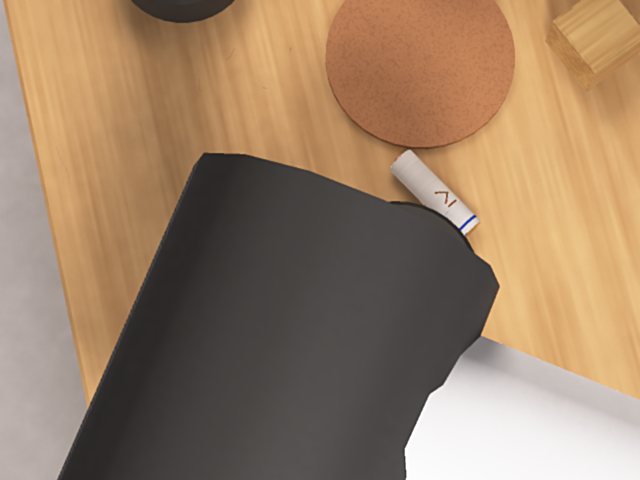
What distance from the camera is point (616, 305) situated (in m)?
0.913

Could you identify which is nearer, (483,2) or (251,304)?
(251,304)

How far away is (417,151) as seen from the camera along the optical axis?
3.051 ft

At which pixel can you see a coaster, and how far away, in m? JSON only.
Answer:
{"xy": [420, 68], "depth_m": 0.935}

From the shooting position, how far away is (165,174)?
927mm

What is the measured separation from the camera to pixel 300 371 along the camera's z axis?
374mm

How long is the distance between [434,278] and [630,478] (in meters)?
0.063

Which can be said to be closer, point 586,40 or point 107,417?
point 107,417

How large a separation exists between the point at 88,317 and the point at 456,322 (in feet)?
1.763

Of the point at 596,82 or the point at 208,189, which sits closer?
the point at 208,189

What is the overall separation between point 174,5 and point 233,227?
1.783ft

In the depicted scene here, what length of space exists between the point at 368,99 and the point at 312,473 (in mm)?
571

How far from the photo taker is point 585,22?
910 mm

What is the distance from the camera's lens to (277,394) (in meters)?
0.373

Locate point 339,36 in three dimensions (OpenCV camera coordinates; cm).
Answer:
(1.0, -10.2, 93.9)

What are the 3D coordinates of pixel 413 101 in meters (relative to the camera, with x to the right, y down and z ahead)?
(0.046, -0.069, 0.931)

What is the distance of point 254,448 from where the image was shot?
371 mm

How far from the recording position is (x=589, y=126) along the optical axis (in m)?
0.933
